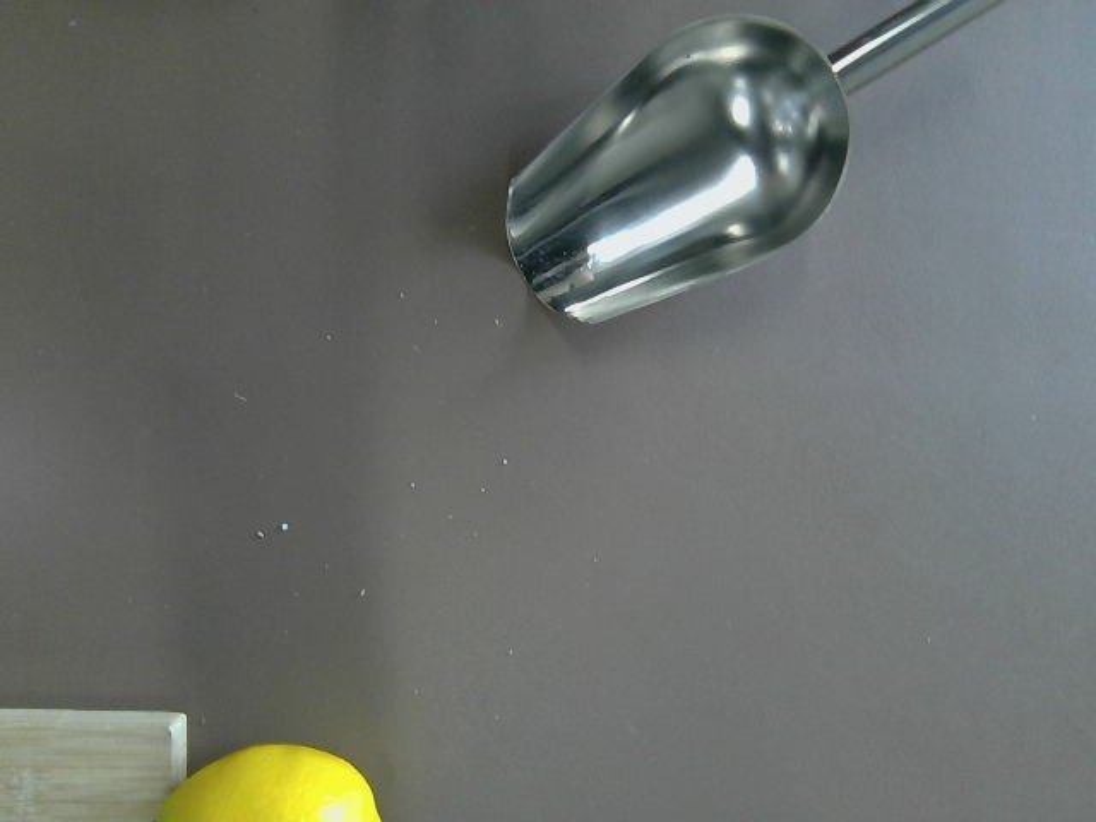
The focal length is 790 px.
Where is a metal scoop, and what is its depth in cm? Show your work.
Position in the image: (706, 161)
Edge pixels: (671, 37), (822, 210)
Span in the image = sqrt((822 - 671)^2 + (210 - 37)^2) = 230 px
Real span ≈ 9.4 cm
Distance = focal length * real span / span in the image = 790 * 9.4 / 230 = 32.3 cm
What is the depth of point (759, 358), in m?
0.369
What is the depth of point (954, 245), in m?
0.373
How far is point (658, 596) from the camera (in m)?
0.370
